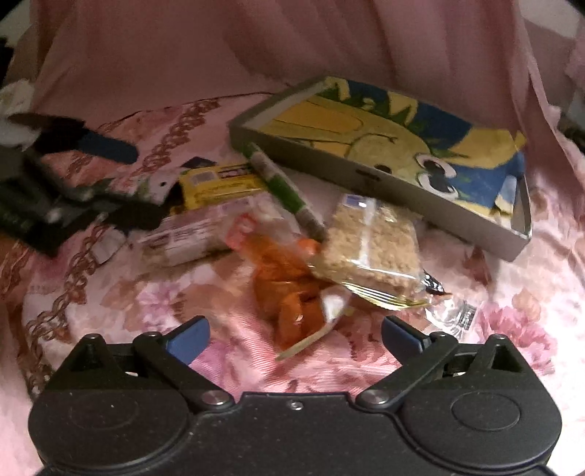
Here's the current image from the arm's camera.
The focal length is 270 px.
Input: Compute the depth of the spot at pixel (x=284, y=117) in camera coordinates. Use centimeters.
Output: around 37.0 cm
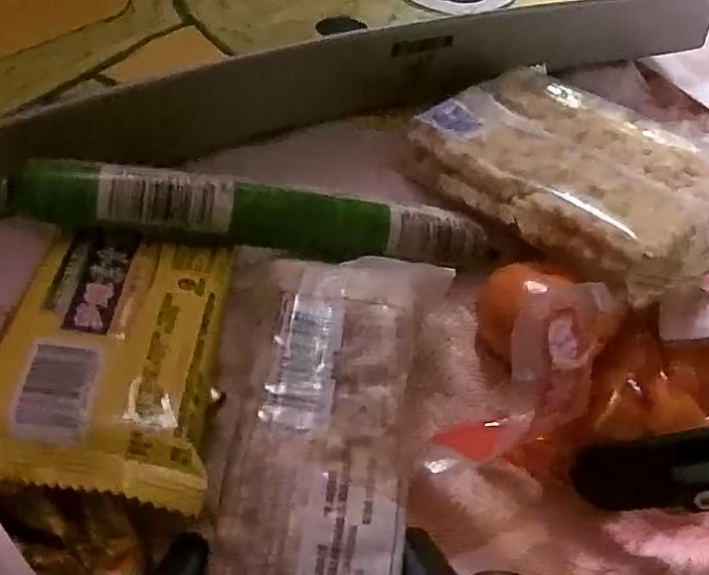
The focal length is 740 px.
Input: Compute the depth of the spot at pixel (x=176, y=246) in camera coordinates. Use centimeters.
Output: around 19.9 cm
